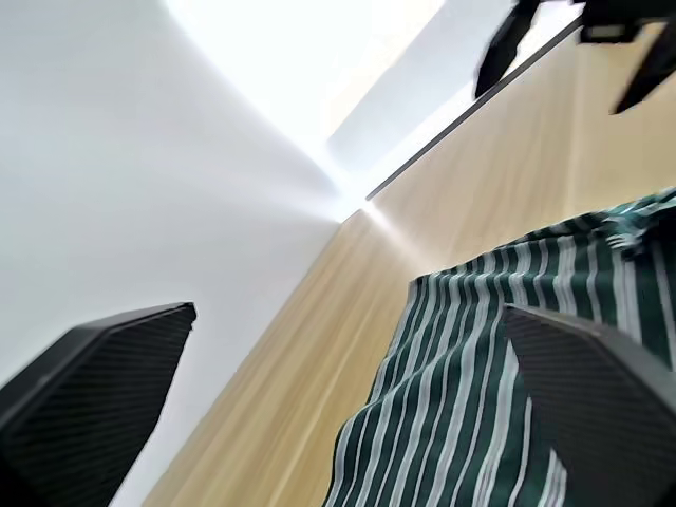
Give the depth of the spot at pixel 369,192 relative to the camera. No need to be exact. 101 cm
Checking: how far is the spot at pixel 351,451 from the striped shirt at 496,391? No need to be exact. 14 cm
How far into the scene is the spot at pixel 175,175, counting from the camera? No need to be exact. 74 cm
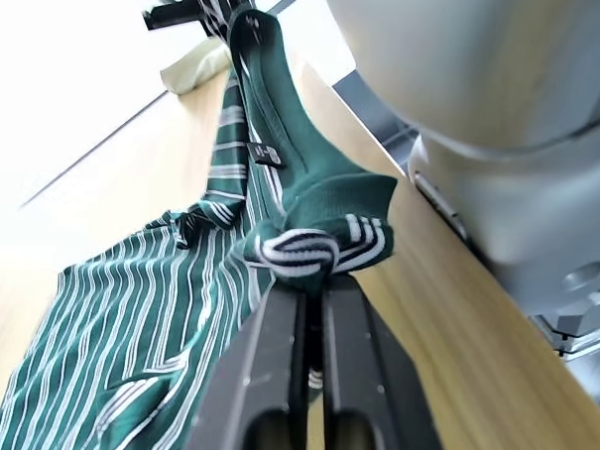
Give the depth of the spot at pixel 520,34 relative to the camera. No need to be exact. 7 cm
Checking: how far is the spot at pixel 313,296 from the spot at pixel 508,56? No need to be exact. 8 cm
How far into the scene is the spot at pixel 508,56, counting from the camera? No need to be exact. 8 cm
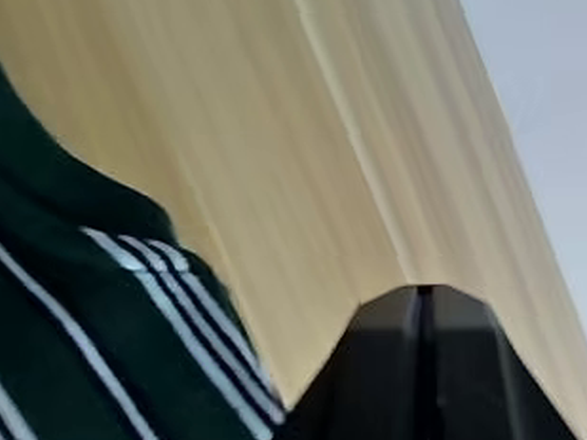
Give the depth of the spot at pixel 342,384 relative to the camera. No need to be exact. 7 cm
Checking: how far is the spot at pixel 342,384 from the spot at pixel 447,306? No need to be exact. 2 cm
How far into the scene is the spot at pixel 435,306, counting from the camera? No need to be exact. 8 cm
